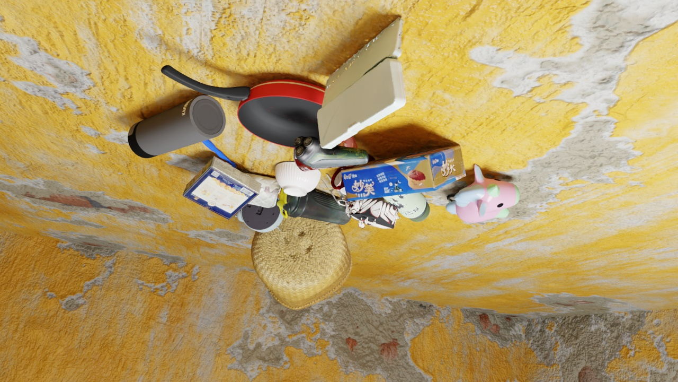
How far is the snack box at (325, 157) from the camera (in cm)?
103.1
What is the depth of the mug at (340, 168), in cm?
112.1
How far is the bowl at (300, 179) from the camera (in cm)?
123.5
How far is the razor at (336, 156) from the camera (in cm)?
93.4
